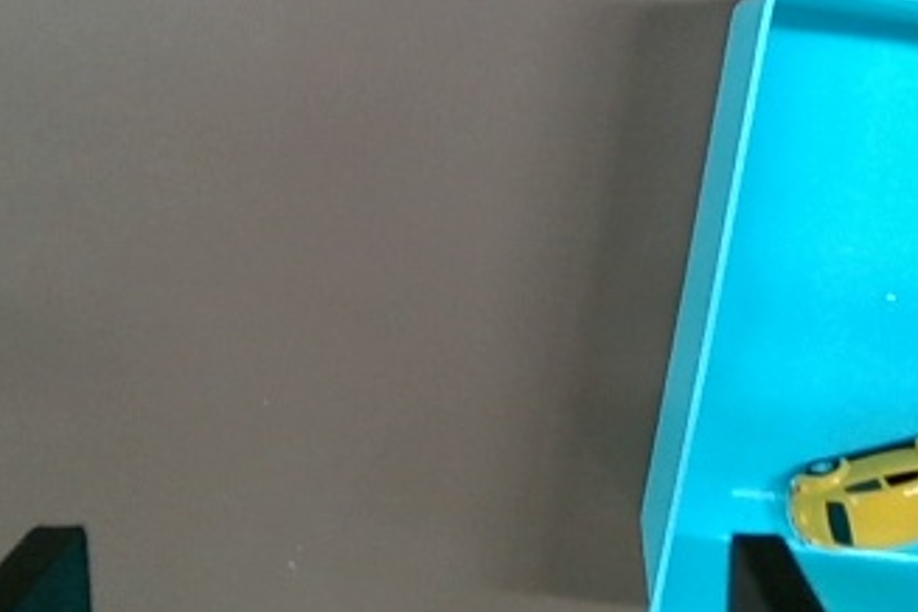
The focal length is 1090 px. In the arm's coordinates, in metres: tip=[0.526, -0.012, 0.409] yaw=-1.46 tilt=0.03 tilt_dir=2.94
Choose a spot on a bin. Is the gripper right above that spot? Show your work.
Bin: at (700, 298)
Spot straight below the gripper: (469, 166)
Offset right in the image ≈ 0.108 m
Offset up in the image ≈ -0.053 m
Image right, in the arm's axes = (cos(yaw), sin(yaw)) = (cos(-1.46), sin(-1.46)) = (0.111, -0.994)
Image up, in the arm's axes = (-sin(yaw), cos(yaw)) = (0.994, 0.111)
Move = offset right · image right + offset up · image up = 0.108 · (0.111, -0.994) + (-0.053) · (0.994, 0.111) = (-0.041, -0.113) m
New position = tip + move = (0.526, -0.012) + (-0.041, -0.113) = (0.485, -0.125) m
Distance to move = √((-0.041)² + (-0.113)²) = 0.120 m
Lined up (within 0.02 m)? 0.120 ≥ 0.02, so no
